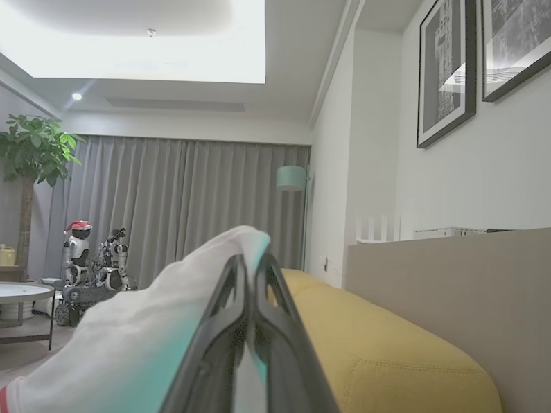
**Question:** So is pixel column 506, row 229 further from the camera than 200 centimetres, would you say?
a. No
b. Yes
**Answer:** a

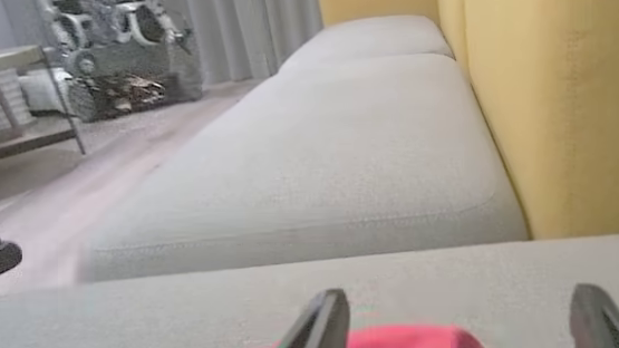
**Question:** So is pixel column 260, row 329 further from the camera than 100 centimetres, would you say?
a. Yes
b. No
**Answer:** b

